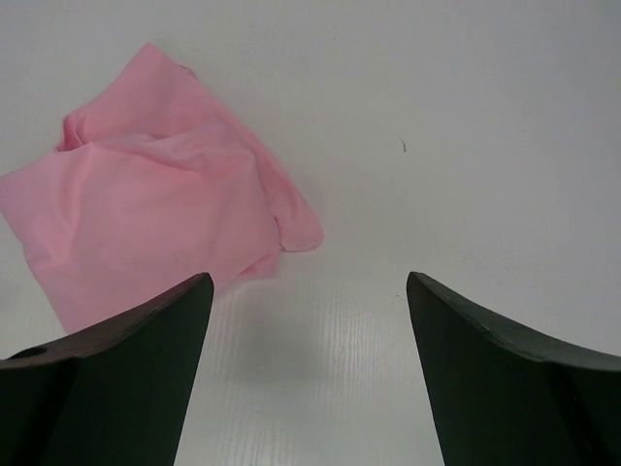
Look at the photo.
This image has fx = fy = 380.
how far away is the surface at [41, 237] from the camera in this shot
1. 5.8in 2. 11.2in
2
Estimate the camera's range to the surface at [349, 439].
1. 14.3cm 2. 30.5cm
2
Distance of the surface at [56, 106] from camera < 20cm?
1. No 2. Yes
1
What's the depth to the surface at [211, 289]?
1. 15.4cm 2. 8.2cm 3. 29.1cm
1
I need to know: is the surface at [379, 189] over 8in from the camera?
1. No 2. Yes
2
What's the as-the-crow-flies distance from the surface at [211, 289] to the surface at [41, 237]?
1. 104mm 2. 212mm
2
